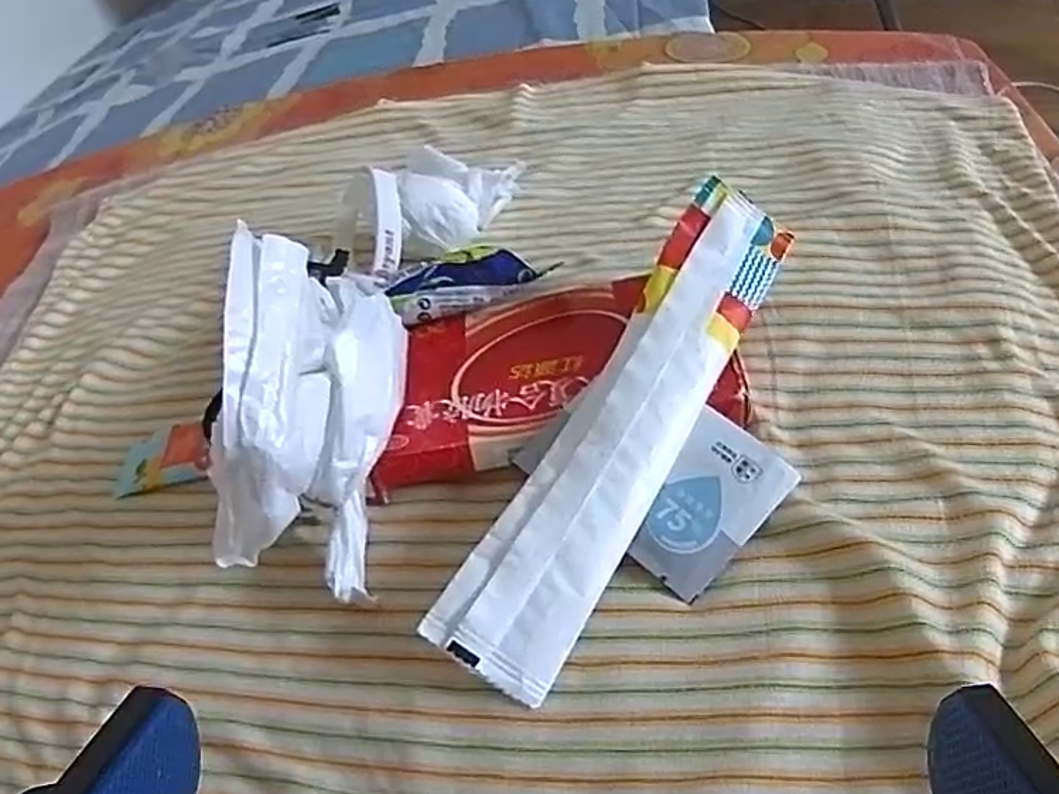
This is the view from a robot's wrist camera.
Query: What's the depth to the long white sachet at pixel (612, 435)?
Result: 27.6 centimetres
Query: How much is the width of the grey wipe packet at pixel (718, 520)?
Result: 3.3 centimetres
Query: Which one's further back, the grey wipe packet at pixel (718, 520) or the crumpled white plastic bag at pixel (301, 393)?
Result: The grey wipe packet
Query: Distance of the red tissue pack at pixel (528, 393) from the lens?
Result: 31.1 centimetres
